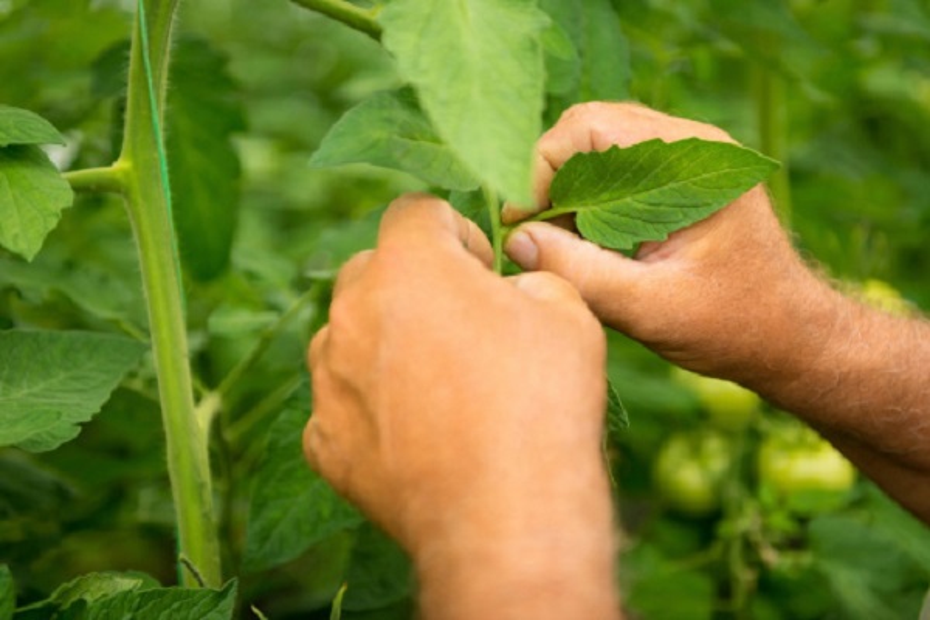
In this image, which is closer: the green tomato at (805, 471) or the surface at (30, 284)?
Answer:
Between the green tomato at (805, 471) and the surface at (30, 284), the one that comes first in depth is the surface at (30, 284).
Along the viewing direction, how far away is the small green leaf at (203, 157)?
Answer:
The camera depth at the small green leaf at (203, 157) is 106.7 cm.
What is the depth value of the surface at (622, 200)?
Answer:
In camera coordinates, the surface at (622, 200) has a depth of 83.8 cm.
